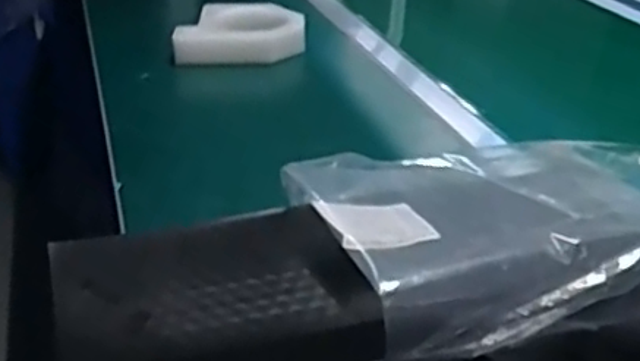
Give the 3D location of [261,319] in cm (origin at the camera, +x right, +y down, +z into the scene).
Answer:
(-3.1, 7.3, 44.0)

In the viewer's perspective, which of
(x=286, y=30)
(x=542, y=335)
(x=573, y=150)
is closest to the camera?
(x=542, y=335)

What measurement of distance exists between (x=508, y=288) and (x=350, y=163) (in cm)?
16.8

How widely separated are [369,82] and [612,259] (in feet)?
2.00

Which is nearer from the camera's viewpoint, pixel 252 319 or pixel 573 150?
pixel 252 319

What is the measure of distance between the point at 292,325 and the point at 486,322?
10.5 cm

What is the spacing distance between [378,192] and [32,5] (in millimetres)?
1802

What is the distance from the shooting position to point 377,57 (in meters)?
1.04

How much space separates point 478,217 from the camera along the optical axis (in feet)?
1.72

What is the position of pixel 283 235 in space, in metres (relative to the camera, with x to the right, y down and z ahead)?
(-0.023, 0.034, 0.519)

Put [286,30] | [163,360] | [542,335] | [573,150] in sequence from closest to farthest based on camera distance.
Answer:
[163,360] → [542,335] → [573,150] → [286,30]

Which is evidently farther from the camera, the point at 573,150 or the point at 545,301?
the point at 573,150

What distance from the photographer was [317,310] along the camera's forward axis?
1.476ft

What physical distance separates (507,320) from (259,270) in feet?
0.47

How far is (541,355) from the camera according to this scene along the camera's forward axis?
457 millimetres

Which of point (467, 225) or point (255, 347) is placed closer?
point (255, 347)

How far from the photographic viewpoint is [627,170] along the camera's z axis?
0.55 meters

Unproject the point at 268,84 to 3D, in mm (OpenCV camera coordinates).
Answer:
(-65, -121, 1070)

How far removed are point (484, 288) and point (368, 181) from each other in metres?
0.14

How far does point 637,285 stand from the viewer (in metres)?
0.46

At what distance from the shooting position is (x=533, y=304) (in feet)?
1.49

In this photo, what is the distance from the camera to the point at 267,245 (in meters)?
0.51

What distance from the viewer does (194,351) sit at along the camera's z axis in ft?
1.38
